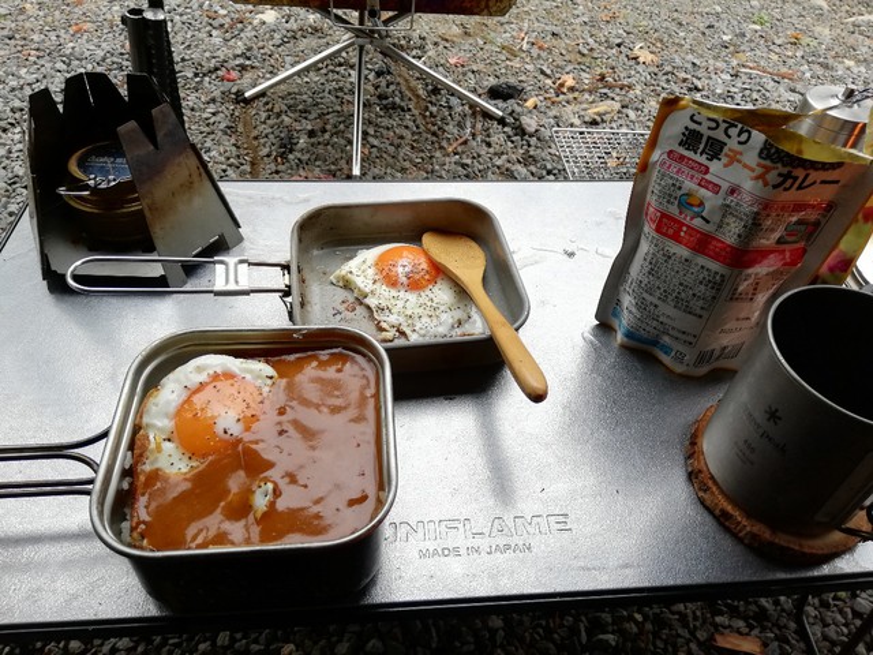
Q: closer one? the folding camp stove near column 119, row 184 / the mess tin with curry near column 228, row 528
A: the mess tin with curry
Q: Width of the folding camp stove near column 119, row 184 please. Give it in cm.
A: 13.8cm
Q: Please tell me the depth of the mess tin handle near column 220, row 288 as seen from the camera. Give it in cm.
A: 53.2cm
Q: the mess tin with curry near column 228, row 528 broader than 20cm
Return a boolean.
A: false
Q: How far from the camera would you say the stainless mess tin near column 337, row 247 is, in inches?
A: 23.9in
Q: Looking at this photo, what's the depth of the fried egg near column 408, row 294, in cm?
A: 57.6cm
